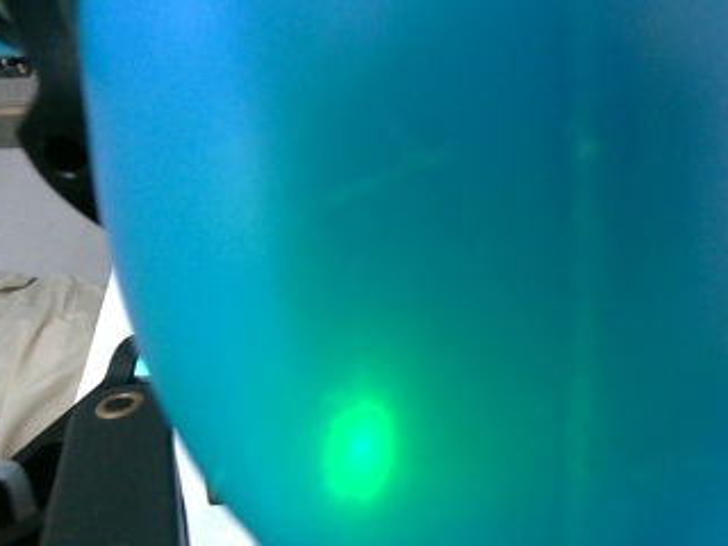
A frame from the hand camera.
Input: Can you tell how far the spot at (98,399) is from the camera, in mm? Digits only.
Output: 72
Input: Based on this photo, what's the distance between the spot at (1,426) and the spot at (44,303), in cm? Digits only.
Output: 9.0
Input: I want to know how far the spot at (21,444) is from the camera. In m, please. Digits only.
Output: 0.350
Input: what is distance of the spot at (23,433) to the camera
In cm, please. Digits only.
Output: 34.8
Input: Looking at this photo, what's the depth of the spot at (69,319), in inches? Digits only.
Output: 14.6
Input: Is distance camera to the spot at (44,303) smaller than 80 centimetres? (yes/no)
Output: Yes
